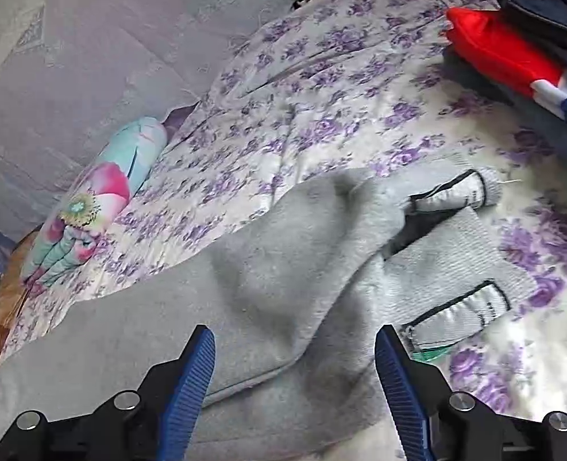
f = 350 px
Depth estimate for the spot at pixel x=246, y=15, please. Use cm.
about 68.7 centimeters

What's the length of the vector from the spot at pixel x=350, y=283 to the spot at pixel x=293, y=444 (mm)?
about 84 millimeters

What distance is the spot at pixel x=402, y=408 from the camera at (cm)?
about 8.0 centimeters

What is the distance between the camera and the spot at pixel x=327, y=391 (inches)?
about 6.0 inches

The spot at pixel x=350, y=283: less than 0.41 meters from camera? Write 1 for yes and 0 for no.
1

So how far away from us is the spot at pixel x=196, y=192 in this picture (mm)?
about 518 millimeters

